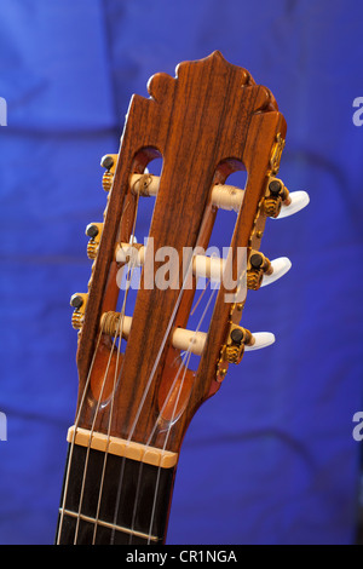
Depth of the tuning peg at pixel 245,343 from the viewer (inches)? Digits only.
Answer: 18.0
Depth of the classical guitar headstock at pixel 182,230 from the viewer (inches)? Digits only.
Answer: 18.6
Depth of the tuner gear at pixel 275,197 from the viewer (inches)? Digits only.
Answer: 17.6
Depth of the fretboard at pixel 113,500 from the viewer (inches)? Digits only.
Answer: 18.7
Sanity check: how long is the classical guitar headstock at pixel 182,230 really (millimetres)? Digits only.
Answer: 200
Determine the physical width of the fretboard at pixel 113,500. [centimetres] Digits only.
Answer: 5.3
